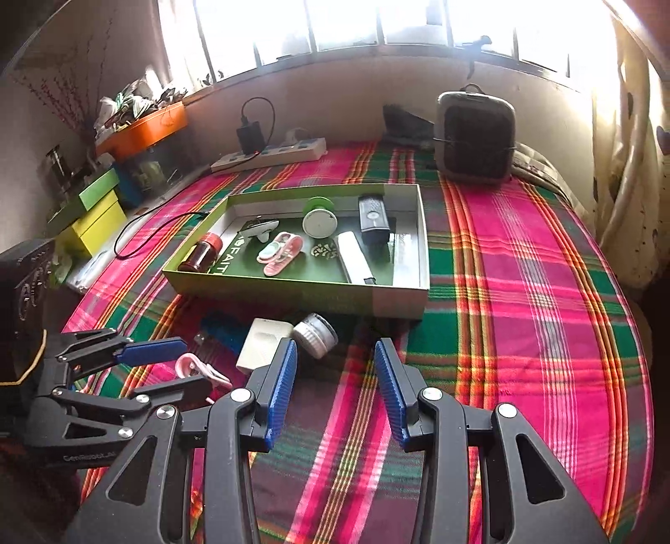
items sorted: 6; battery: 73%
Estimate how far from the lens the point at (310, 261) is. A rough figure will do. about 24 cm
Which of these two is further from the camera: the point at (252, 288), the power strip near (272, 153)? the power strip near (272, 153)
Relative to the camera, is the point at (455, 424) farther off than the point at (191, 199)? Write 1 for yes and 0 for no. 0
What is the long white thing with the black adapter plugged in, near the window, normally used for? Powering several electrical devices
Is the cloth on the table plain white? No, it's colourful plaid.
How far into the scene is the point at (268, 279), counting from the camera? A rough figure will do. about 18 cm
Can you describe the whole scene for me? A table covered with a bright pink, green and orange plaid cloth stands by a curved window. On it is an open green and white box holding small items, including a tiny pair of pink sandals, with a few more objects lying in front. Black gripper jaws with blue pads reach in from the bottom, and a power strip and a dark, rounded device sit towards the back.
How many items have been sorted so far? So far, 6 items have been sorted.
